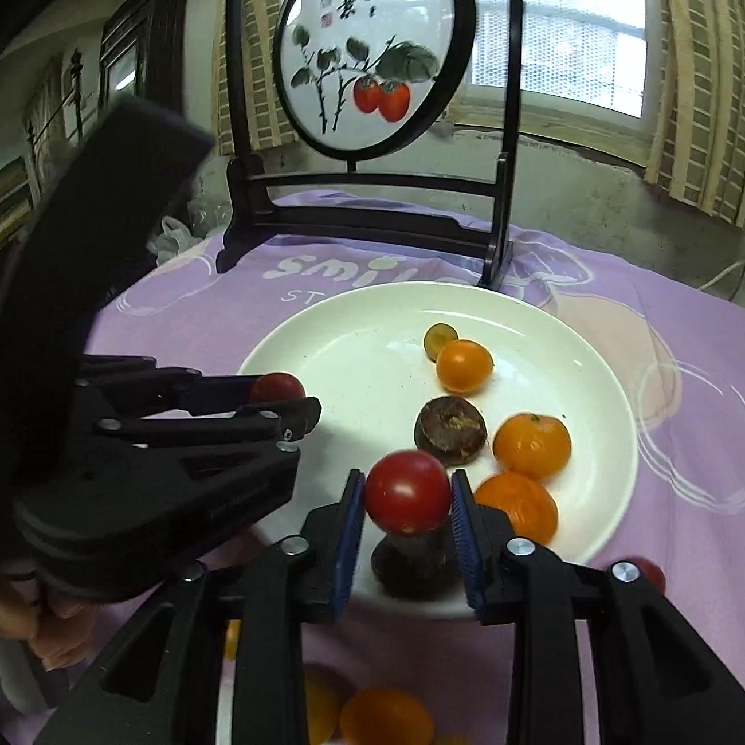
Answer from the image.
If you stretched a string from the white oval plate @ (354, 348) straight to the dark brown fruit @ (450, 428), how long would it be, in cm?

11.6 centimeters.

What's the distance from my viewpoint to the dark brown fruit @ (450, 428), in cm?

19.4 centimeters.

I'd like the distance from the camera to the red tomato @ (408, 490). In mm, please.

106 millimeters.

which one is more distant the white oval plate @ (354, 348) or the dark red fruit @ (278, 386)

The white oval plate.

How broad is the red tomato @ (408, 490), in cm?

2.8 centimeters.

